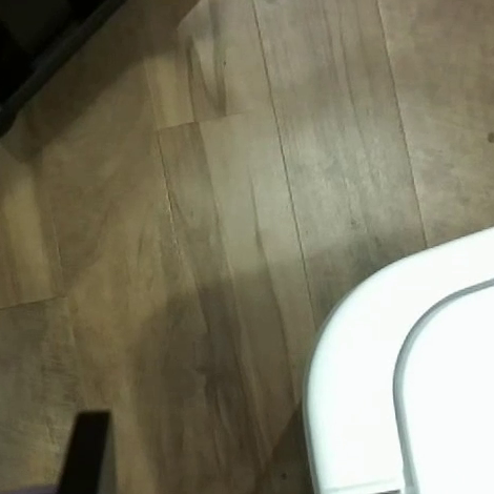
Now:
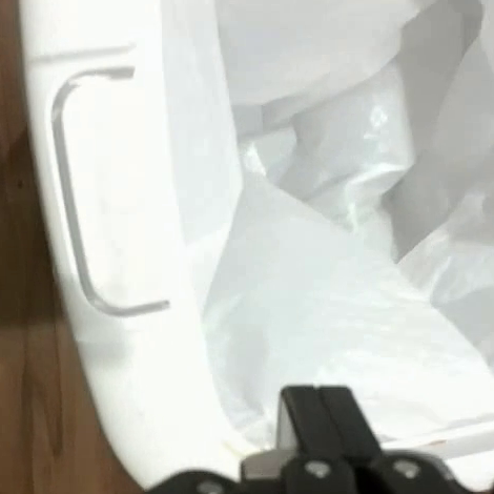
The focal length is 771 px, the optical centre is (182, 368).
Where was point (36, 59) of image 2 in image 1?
out of view
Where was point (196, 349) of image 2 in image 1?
out of view
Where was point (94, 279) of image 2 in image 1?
out of view
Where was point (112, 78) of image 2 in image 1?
out of view
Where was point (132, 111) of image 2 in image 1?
out of view
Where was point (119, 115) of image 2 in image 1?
out of view
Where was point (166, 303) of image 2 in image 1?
out of view
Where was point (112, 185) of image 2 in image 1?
out of view
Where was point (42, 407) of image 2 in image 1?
out of view
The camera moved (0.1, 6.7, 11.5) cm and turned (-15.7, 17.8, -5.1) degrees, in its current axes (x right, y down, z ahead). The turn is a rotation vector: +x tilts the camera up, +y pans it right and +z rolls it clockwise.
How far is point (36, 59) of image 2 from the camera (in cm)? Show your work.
Same point in image 1: out of view, so can't triangulate
Depth by eye ≈ 27.7 cm
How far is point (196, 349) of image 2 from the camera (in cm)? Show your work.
Same point in image 1: out of view, so can't triangulate
Depth by eye ≈ 31.0 cm
